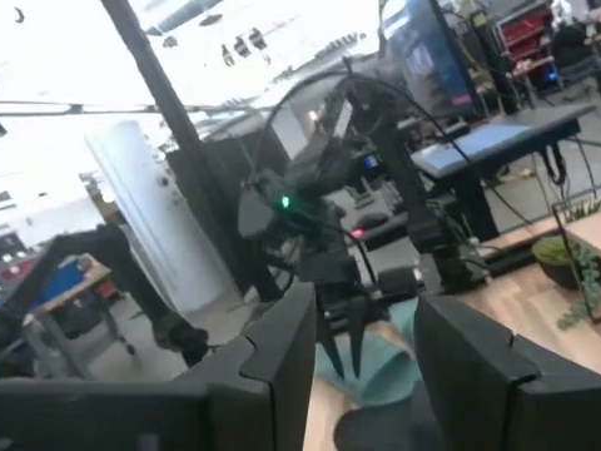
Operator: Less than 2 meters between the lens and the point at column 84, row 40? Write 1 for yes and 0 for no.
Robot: 0
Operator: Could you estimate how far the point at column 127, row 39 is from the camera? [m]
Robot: Roughly 0.742 meters.
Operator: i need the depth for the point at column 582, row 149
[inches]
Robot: Roughly 147.7 inches.
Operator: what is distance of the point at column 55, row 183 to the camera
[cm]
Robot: Roughly 414.8 centimeters.
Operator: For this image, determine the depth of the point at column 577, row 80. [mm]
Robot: Roughly 4621 millimeters.
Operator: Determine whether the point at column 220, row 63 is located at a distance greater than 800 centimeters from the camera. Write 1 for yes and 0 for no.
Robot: 0
